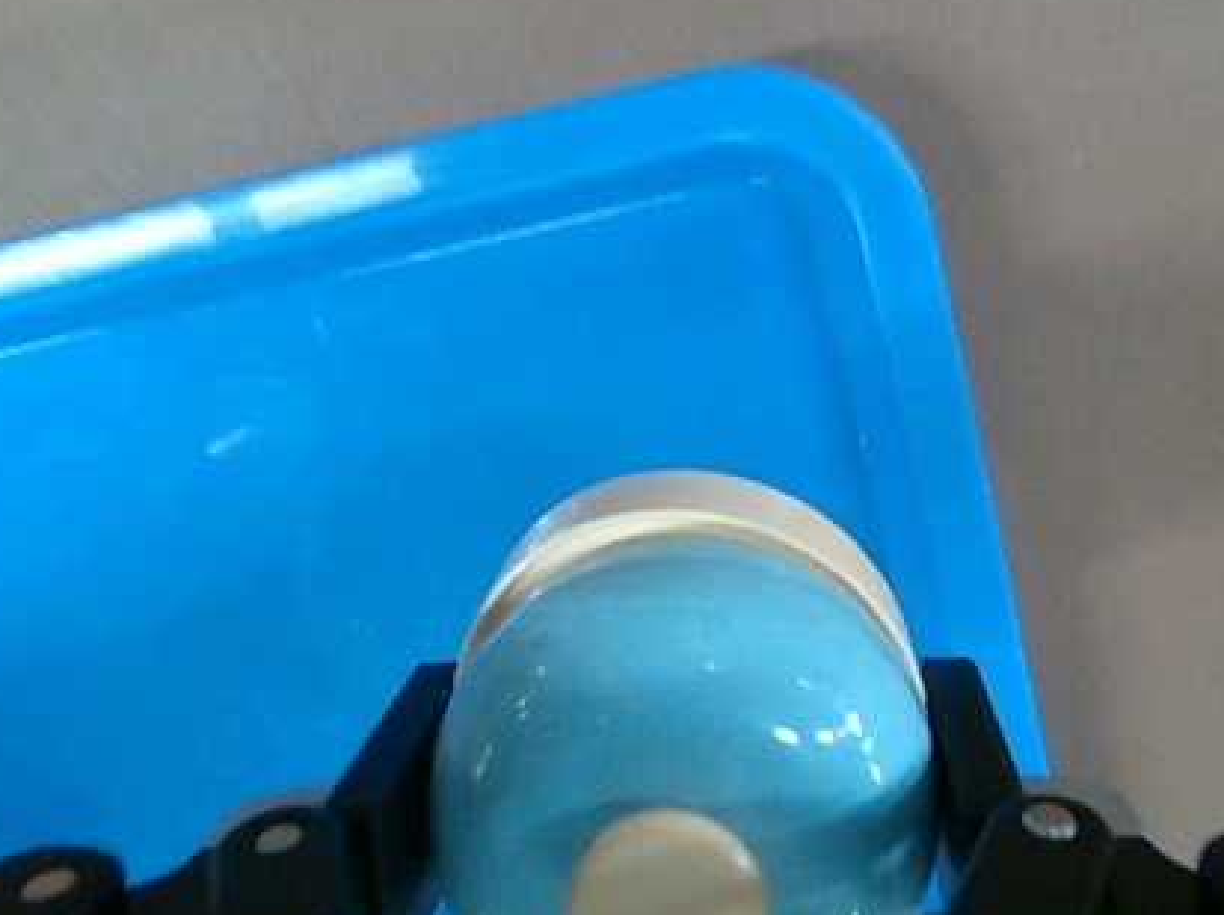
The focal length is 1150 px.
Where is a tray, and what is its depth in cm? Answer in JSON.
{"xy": [173, 472], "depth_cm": 27.0}
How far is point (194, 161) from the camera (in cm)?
25.6
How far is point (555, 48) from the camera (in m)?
0.24
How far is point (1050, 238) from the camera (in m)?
0.24
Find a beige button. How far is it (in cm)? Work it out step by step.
Position in the image: (665, 901)
Opposite edges: (567, 903), (766, 903)
Size in pixels = 766 − 567 = 199 px
Actual size ≈ 1.9 cm
Distance = focal length × actual size / size in pixels = 1150 × 1.9 / 199 = 11.0 cm
